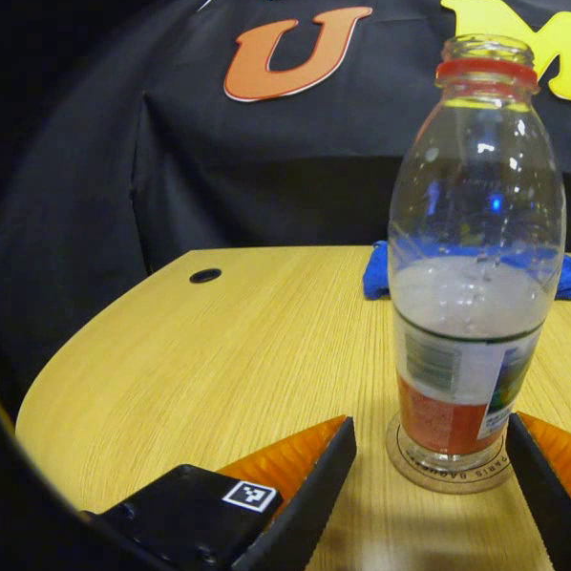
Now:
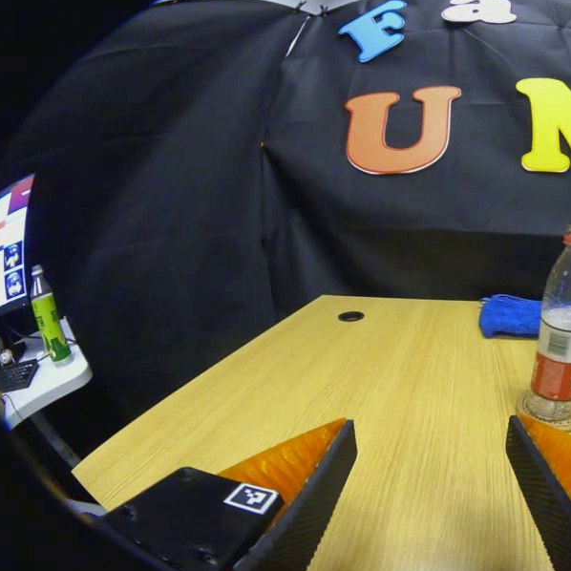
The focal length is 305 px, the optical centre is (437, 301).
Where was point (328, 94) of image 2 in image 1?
[224, 33]
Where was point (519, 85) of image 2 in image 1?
[446, 0]
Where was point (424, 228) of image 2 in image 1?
[303, 158]
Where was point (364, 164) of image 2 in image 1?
[240, 93]
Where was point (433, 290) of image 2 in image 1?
[317, 236]
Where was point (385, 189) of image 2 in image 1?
[261, 117]
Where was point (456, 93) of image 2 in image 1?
[366, 11]
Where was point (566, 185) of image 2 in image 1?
hidden
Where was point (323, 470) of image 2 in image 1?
on the gripper
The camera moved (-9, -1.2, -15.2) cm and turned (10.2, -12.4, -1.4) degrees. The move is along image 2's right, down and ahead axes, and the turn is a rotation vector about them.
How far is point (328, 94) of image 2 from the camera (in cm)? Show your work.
In image 1: (224, 33)
Lens distortion: too large to triangulate
Depth ≈ 60.3 cm
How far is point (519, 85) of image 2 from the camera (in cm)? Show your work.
In image 1: (446, 0)
Lens distortion: too large to triangulate
Depth ≈ 53.9 cm
